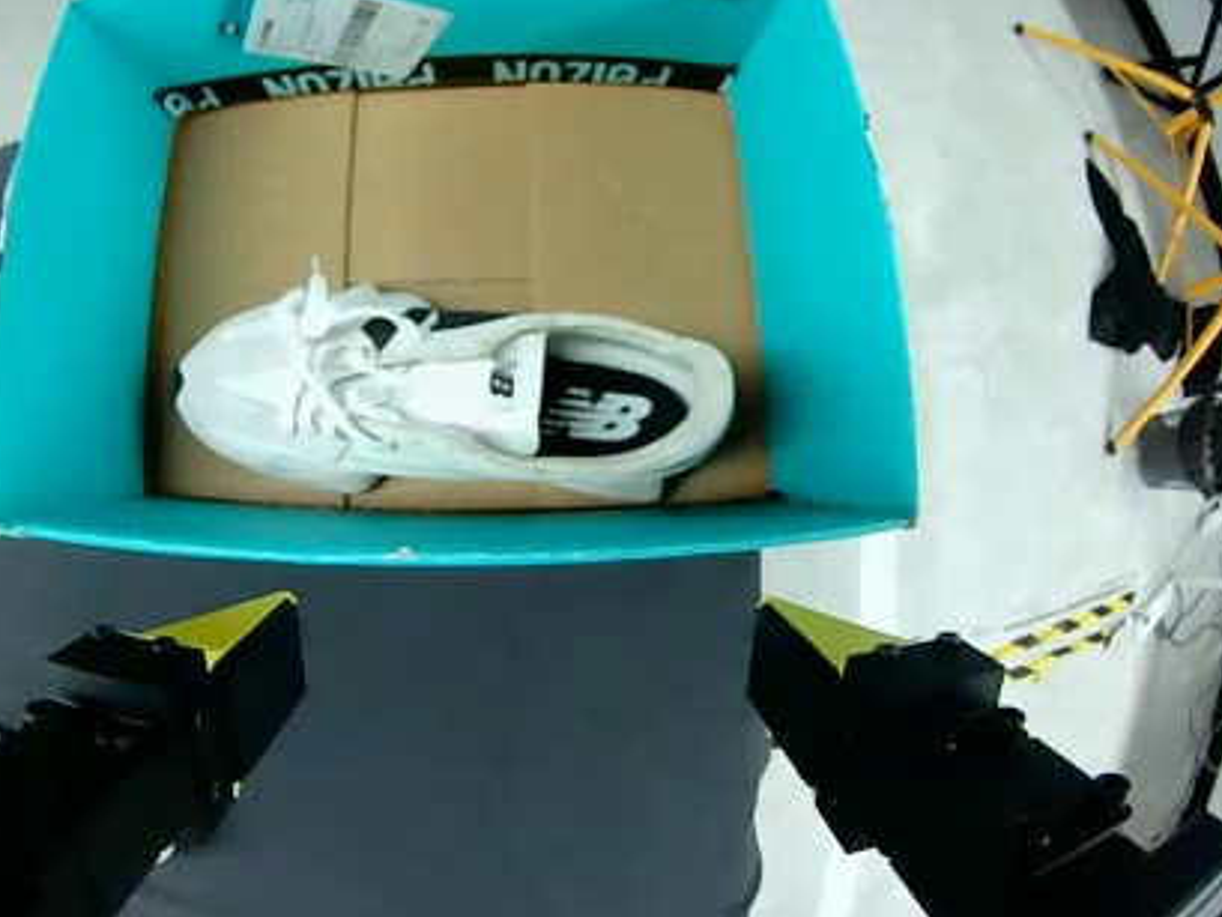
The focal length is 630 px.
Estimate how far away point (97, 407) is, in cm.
29.9
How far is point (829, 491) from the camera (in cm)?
29.0
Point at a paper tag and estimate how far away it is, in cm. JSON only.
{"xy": [318, 22], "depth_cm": 30.5}
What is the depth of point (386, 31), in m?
0.321
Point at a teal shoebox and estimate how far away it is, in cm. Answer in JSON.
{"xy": [542, 1], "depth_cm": 30.2}
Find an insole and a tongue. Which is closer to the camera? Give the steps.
Insole: pixel (602, 410), depth ≈ 32.1 cm
Tongue: pixel (488, 395), depth ≈ 26.3 cm
Comparison: 26.3 < 32.1
Closer to the camera: tongue
